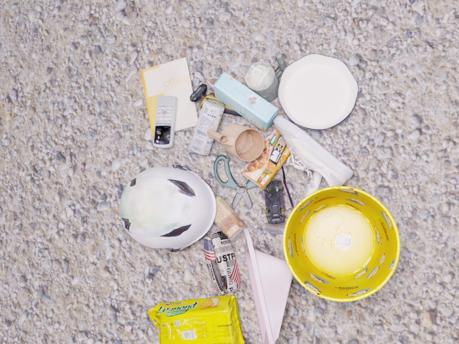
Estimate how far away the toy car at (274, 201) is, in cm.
114.1
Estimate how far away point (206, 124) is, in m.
1.144
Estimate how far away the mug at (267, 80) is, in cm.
115.7
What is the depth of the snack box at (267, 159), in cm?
114.7
